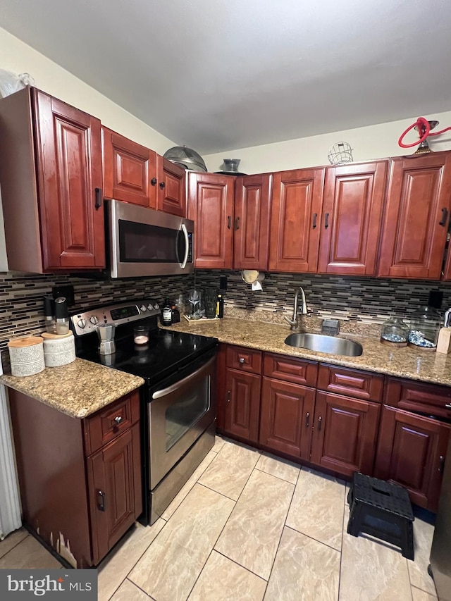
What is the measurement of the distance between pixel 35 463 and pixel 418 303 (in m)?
2.50

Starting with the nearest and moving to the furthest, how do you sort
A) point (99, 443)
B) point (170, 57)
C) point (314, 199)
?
point (99, 443)
point (170, 57)
point (314, 199)

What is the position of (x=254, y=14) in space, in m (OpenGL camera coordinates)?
(0.12, 1.17, -1.04)

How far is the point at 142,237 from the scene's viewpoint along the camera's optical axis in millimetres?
1502

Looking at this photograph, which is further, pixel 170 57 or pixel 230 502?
pixel 230 502

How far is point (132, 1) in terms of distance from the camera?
3.29 ft

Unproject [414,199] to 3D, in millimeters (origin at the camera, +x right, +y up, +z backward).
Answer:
(1155, 622, -1565)

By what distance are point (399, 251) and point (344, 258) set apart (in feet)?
1.03

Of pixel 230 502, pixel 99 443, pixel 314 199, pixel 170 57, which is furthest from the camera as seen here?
pixel 314 199

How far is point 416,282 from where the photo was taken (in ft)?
6.03

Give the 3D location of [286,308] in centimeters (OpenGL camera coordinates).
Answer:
(54, -8, -228)

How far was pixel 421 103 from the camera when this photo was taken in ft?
5.22

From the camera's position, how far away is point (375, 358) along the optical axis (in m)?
1.55

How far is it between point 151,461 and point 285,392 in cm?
93

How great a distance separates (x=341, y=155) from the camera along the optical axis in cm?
193

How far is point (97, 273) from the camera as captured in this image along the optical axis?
142cm

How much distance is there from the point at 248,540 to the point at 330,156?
241cm

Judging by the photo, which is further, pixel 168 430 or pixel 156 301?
pixel 156 301

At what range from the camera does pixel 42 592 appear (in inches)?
40.7

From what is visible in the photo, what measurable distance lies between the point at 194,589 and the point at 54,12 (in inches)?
99.0

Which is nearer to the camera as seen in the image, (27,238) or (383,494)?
(27,238)

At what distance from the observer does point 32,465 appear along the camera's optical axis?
1.24 metres

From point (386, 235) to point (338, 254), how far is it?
30cm
